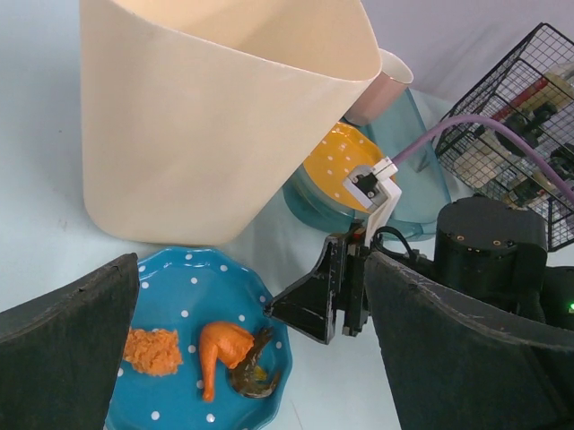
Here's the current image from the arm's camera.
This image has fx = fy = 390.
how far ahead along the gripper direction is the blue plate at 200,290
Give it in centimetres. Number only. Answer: 12.1
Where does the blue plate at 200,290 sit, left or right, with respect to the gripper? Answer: left
